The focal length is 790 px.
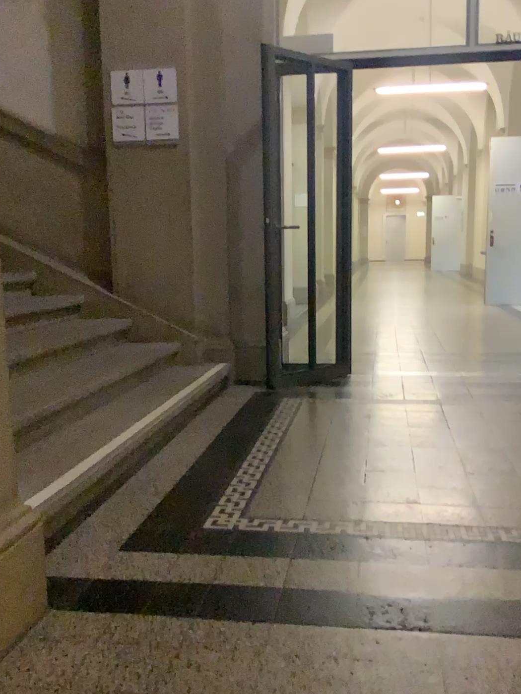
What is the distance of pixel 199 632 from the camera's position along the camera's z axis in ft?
6.16

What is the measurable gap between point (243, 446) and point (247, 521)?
0.96 m

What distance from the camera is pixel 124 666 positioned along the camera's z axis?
173 centimetres

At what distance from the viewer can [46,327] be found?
4.35m

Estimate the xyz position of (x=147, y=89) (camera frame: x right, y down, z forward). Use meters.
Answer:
(-0.71, -1.62, 5.03)

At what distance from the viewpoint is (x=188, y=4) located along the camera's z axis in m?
4.97

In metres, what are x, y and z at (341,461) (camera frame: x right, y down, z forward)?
(0.34, 0.49, 3.33)

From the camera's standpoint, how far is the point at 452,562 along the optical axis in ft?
7.43

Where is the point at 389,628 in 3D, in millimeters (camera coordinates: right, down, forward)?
(309, 678, 1877)

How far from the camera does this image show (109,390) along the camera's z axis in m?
3.98

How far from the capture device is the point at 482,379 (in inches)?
192

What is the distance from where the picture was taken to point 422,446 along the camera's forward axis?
3.53 m

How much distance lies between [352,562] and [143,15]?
3.90 meters

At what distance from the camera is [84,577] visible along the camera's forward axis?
2.16 meters
